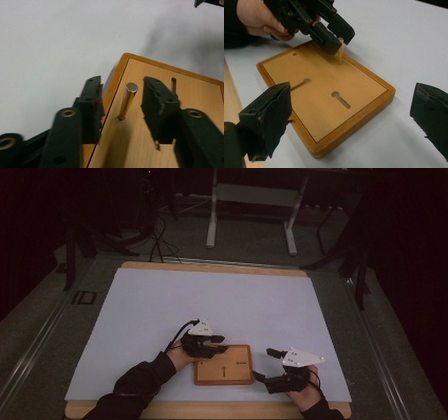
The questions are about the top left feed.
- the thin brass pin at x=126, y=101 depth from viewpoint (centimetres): 9
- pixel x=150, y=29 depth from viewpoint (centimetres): 27
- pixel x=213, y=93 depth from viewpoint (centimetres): 16
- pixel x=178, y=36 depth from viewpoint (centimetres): 26
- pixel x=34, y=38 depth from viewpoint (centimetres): 21
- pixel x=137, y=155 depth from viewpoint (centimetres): 11
